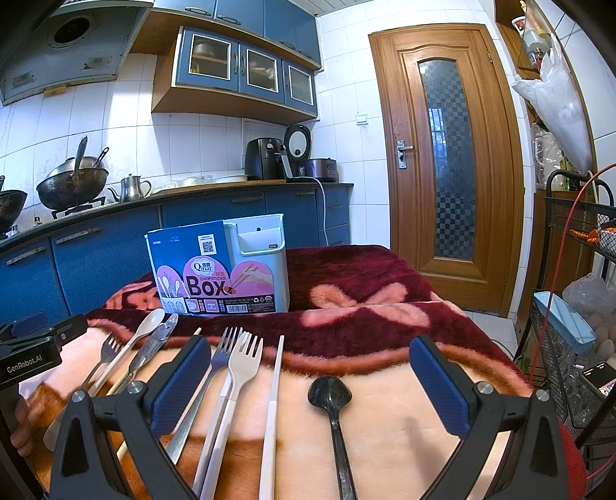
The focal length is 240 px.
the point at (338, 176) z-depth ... 162.0 cm
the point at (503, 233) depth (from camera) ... 104.4 cm
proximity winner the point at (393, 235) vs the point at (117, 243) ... the point at (117, 243)
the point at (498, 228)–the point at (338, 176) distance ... 110.7 cm
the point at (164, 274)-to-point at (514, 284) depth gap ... 76.1 cm
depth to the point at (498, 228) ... 106.0 cm
